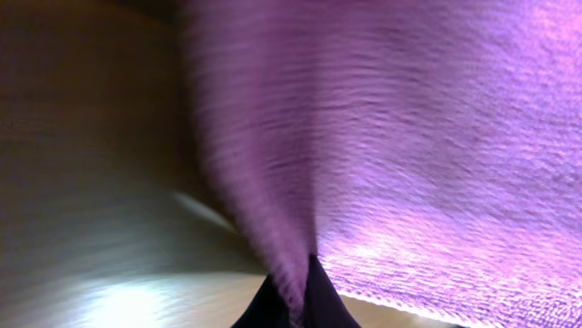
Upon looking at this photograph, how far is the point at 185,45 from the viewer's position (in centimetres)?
4.5

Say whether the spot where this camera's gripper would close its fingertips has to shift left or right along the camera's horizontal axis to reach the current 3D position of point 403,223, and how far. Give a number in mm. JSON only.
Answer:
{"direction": "right", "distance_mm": 33}

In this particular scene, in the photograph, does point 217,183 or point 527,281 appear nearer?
point 217,183

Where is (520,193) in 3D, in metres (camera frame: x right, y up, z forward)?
(0.065, -0.008, 0.083)

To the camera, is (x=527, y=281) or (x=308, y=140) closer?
(x=308, y=140)

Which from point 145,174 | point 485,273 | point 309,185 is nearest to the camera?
point 145,174

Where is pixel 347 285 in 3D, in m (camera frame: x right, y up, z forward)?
(0.018, -0.040, 0.097)

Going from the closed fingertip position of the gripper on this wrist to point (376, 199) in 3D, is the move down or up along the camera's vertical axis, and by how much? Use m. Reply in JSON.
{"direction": "up", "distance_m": 0.024}

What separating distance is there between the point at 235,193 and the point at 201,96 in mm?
22

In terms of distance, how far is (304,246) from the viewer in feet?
0.274

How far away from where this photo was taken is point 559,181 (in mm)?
83

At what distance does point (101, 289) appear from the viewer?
0.202 ft

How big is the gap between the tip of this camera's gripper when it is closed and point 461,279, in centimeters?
5.8

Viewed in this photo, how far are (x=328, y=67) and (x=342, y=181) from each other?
0.096 feet

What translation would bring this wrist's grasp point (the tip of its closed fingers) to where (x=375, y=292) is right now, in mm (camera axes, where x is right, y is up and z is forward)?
(29, -9, 4)

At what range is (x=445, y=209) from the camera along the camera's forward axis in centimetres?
8.3

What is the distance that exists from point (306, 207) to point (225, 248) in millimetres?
22

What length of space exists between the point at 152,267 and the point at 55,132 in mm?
35

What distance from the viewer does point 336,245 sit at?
0.087 metres

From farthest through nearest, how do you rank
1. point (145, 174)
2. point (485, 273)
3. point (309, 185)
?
1. point (485, 273)
2. point (309, 185)
3. point (145, 174)

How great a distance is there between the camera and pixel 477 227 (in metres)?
0.088

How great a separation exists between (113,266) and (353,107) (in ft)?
0.199

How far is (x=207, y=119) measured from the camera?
0.175 ft

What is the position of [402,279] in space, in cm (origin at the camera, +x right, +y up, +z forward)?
(3.6, -3.8, 9.7)

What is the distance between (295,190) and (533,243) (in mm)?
80

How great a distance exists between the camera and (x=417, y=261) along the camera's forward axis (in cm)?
9.3

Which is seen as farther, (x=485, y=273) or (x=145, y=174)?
(x=485, y=273)
